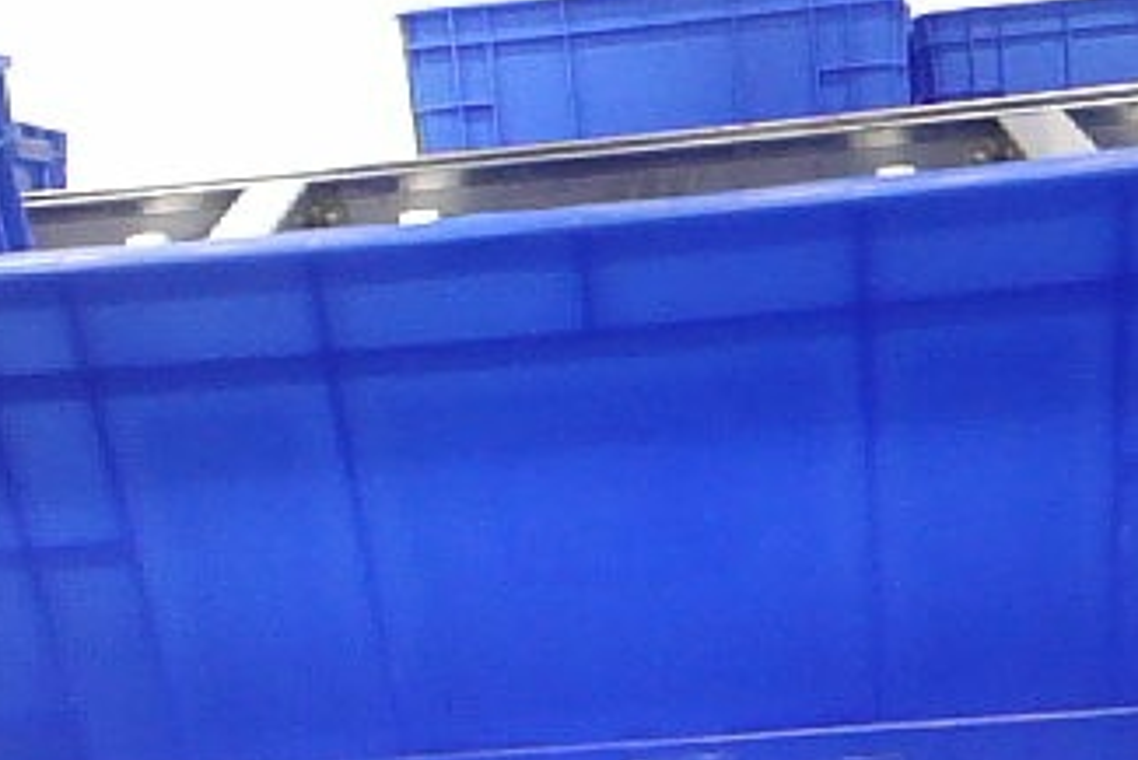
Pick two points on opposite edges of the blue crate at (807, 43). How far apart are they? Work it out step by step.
Real size: about 42.7 cm
Edge pixels: (411, 85), (905, 32)
Size in pixels = sqrt((905 - 411)^2 + (85 - 32)^2) = 497 px
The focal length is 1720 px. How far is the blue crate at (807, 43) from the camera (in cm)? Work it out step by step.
Distance from the camera = focal length * real size / size in pixels = 1720 * 42.7 / 497 = 147.8 cm
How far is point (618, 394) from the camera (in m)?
0.449
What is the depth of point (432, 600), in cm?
47.7
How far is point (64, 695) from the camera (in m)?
0.496
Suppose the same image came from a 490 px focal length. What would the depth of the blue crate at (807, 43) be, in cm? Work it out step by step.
Distance from the camera = focal length * real size / size in pixels = 490 * 42.7 / 497 = 42.1 cm
